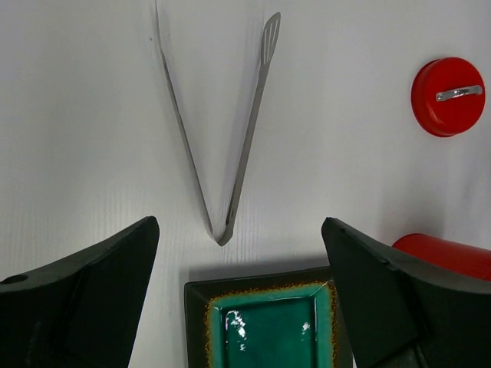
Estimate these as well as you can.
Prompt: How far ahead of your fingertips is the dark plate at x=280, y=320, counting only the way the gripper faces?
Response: 3.2 centimetres in the pointing direction.

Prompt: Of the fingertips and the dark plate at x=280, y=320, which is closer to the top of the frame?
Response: The fingertips are closer to the top edge than the dark plate at x=280, y=320.

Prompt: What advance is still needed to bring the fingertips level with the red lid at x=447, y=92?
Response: About 27.0 centimetres, forward only.

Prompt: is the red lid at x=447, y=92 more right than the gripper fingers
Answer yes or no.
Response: yes

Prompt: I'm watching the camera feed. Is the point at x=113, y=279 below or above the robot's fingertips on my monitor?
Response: In the frame, the point at x=113, y=279 is below the robot's fingertips.

